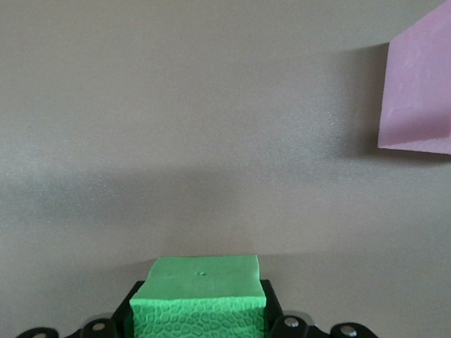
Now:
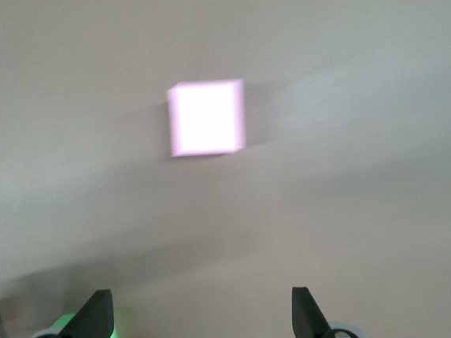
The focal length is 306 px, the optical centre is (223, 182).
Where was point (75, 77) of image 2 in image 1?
out of view
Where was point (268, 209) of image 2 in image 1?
out of view
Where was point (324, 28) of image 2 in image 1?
out of view
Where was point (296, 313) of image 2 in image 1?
on the gripper
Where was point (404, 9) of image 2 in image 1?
out of view
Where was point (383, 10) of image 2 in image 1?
out of view
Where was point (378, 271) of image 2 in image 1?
out of view
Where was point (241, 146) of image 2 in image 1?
out of view
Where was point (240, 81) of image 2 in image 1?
out of view
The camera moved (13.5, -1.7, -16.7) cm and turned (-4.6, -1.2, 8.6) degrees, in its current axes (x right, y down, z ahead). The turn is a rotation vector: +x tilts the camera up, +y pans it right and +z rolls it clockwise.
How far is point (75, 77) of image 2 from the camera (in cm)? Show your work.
Match in image 1: out of view, so can't triangulate
Estimated depth ≈ 33.4 cm
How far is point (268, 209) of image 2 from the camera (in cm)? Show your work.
Match in image 1: out of view, so can't triangulate
Estimated depth ≈ 34.9 cm
